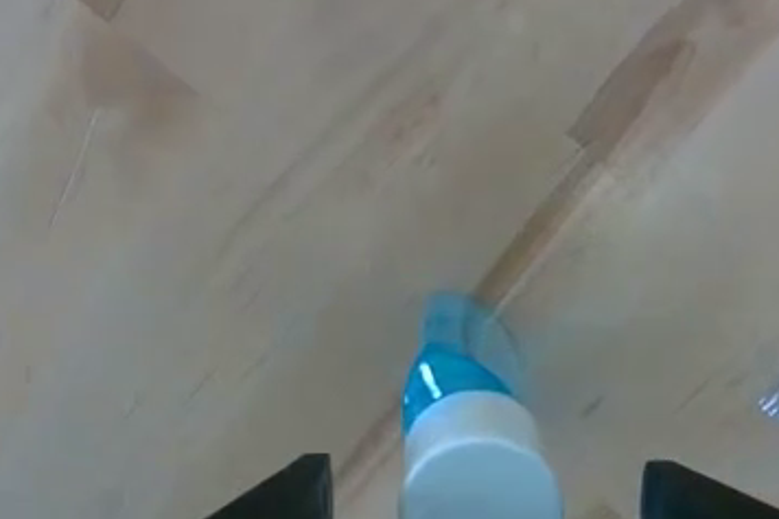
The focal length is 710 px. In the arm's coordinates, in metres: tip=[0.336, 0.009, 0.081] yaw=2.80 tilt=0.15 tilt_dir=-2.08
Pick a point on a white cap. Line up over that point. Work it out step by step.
White cap: pixel (467, 471)
Going straight down, the gripper lands at: (489, 489)
Offset right in the image: about -0.004 m
Offset up in the image: about 0.008 m
Image right, in the arm's axes = (cos(yaw), sin(yaw)) = (cos(2.80), sin(2.80)) = (-0.942, 0.335)
Image up, in the arm's axes = (-sin(yaw), cos(yaw)) = (-0.335, -0.942)
Move = offset right * image right + offset up * image up = -0.004 * (-0.942, 0.335) + 0.008 * (-0.335, -0.942) = (0.001, -0.009) m
Target = tip + move = (0.336, 0.009) + (0.001, -0.009) = (0.337, 0.000) m
Distance to move = sqrt(0.001^2 + (-0.009)^2) = 0.009 m
Already lined up (within 0.02 m)? 0.009 < 0.02, so yes
